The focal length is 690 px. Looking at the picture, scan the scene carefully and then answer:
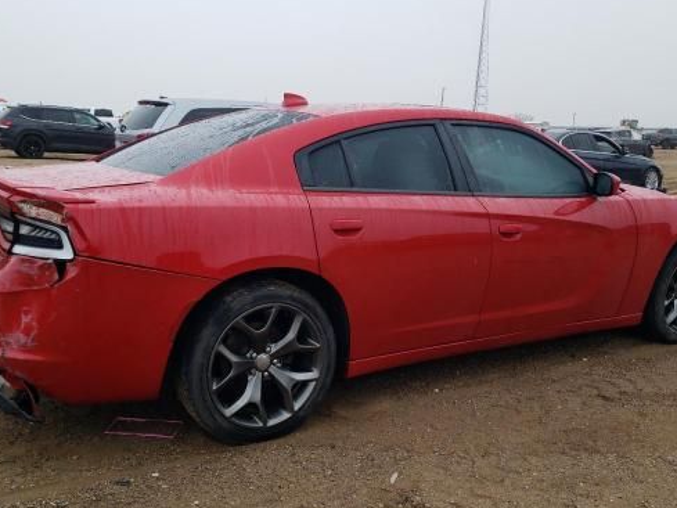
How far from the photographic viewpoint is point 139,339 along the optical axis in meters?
2.64

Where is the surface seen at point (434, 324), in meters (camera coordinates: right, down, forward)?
(0.47, 0.35, 3.42)

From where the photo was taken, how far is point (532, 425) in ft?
10.8

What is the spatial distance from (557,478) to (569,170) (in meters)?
1.91

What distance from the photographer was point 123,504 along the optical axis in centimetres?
250

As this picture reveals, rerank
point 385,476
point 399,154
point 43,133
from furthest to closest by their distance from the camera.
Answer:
1. point 43,133
2. point 399,154
3. point 385,476

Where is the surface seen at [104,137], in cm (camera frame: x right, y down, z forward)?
(-726, -361, 2131)

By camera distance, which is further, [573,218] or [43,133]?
[43,133]

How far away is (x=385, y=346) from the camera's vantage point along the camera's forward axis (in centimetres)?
330

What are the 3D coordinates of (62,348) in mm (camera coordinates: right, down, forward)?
(-1023, 350, 2519)

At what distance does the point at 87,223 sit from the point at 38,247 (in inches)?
8.9

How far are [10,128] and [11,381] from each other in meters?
19.5

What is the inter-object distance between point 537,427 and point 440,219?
1.10 m

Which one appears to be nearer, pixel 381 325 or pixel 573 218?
pixel 381 325

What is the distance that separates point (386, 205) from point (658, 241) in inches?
81.6

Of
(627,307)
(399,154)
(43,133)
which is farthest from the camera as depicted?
(43,133)

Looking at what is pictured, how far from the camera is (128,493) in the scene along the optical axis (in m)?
2.57

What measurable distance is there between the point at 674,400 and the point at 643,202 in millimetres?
1254

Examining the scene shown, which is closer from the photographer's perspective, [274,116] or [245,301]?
[245,301]

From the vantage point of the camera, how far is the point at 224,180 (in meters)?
2.89

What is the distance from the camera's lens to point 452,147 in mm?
3577

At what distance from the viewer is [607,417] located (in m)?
3.42

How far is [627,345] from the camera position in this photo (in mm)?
4531
